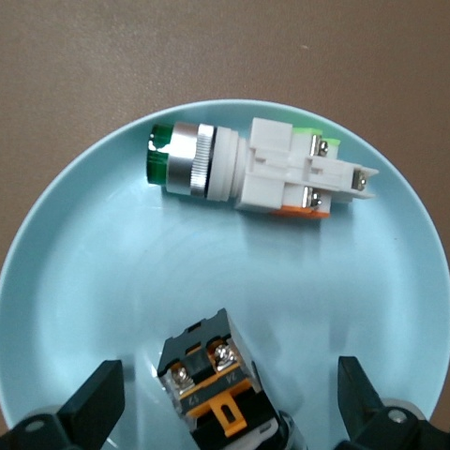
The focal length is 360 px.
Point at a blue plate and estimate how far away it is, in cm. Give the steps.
Location: (118, 262)
Edges: (0, 276), (448, 273)
Apparent size = sqrt((448 - 0)^2 + (276 - 273)^2) = 448 px
True size ≈ 17.8 cm
Distance = focal length * true size / apparent size = 360 * 17.8 / 448 = 14.3 cm
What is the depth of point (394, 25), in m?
0.17
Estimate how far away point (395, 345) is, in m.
0.17
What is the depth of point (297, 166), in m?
0.13
